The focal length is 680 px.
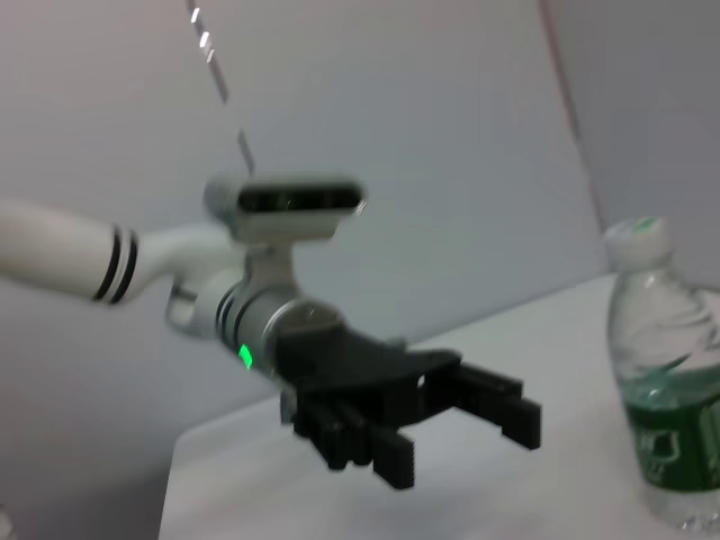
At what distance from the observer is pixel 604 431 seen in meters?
0.52

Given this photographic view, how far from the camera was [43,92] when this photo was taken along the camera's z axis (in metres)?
0.73

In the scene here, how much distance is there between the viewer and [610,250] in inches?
14.71

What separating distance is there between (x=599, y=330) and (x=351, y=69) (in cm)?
40.2

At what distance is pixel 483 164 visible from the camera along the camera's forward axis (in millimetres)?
840

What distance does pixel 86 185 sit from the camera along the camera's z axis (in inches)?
29.67

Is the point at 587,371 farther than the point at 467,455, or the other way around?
the point at 587,371

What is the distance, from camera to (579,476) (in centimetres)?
47.1

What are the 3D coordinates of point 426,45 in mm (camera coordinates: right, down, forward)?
(70, -266, 805)

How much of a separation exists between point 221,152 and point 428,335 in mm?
338

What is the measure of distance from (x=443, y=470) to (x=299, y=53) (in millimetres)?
491

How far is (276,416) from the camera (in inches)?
29.73

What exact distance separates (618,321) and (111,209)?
580 mm

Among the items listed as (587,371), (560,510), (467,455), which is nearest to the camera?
(560,510)

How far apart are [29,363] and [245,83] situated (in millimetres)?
395

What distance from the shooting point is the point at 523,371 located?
673mm

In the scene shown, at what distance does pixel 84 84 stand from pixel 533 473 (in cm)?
59.9

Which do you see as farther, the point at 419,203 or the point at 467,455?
the point at 419,203

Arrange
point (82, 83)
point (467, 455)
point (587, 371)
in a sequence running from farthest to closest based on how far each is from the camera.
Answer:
point (82, 83)
point (587, 371)
point (467, 455)

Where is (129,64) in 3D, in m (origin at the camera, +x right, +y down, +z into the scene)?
(-0.257, -0.224, 0.744)

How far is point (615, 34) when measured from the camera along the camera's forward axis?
725 millimetres

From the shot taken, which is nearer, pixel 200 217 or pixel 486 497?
pixel 486 497

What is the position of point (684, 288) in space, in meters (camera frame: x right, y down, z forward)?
(0.170, 0.009, 0.368)
